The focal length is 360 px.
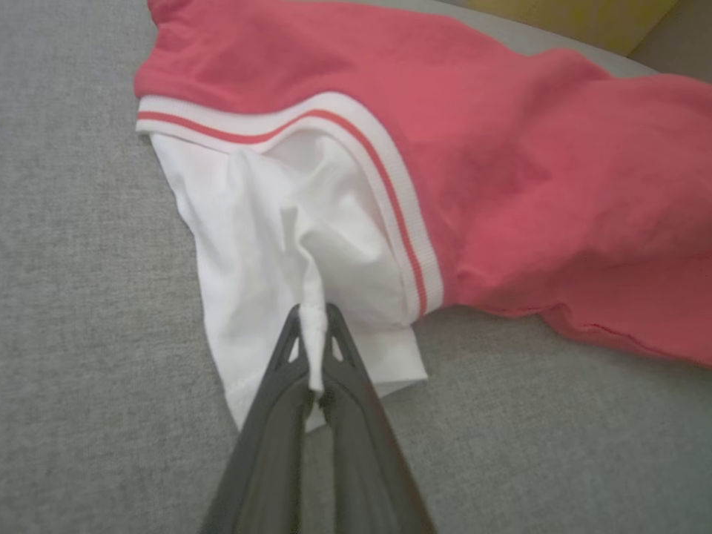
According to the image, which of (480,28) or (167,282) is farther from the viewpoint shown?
(480,28)

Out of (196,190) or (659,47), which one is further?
(659,47)

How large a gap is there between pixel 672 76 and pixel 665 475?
0.183 m

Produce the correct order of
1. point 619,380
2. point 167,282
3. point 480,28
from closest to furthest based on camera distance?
point 167,282 → point 619,380 → point 480,28

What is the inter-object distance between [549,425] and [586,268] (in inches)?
2.32

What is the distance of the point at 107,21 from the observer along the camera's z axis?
0.164m

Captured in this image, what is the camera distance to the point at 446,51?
0.586 feet

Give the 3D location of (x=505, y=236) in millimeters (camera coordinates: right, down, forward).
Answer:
(50, -10, 129)

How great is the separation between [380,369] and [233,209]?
0.224 feet

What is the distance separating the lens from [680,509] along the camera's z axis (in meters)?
0.150

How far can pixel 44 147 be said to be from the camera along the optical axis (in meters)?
0.114

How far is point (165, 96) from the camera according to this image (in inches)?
5.26

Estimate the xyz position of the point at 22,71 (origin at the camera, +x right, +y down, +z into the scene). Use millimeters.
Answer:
(-133, -79, 129)

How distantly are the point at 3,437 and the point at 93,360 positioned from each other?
2.6 centimetres

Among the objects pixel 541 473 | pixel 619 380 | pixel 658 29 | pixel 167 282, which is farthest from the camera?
pixel 658 29

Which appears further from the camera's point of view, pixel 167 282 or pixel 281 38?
pixel 281 38

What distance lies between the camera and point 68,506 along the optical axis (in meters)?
0.074

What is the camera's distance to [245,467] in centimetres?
5.6

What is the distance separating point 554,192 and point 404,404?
0.093 meters

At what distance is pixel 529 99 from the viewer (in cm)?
15.7

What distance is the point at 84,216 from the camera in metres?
0.107

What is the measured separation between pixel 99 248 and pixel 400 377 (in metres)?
0.102

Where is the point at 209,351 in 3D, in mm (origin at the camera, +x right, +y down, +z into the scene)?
(-44, 25, 103)
